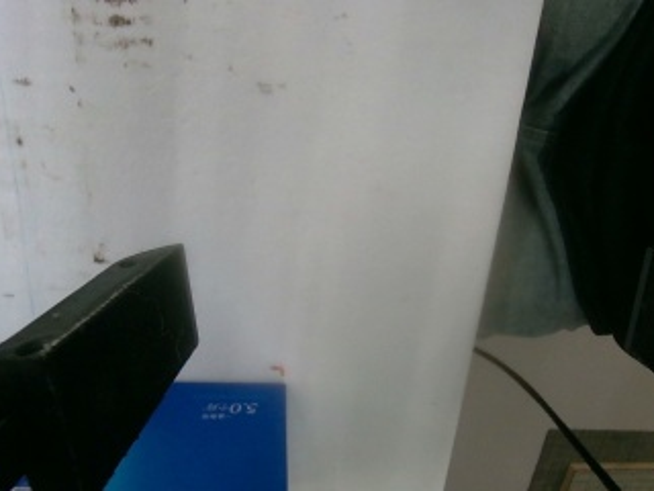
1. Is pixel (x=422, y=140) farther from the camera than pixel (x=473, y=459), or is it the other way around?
pixel (x=473, y=459)
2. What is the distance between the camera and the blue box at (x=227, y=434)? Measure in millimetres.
267 millimetres
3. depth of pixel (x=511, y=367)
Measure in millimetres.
1111 millimetres
